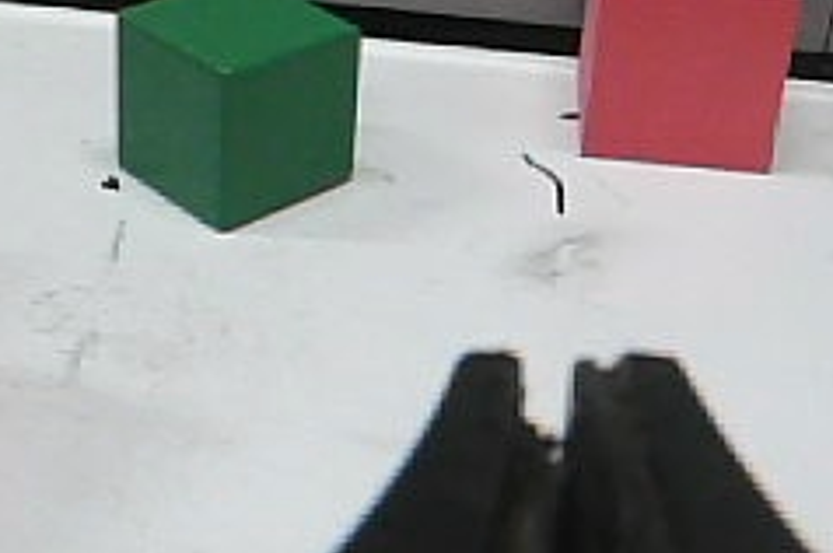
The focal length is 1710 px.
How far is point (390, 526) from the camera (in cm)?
9.5
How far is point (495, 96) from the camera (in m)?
0.552
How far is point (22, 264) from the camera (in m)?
0.440
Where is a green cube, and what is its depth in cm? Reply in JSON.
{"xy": [239, 78], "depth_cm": 44.5}
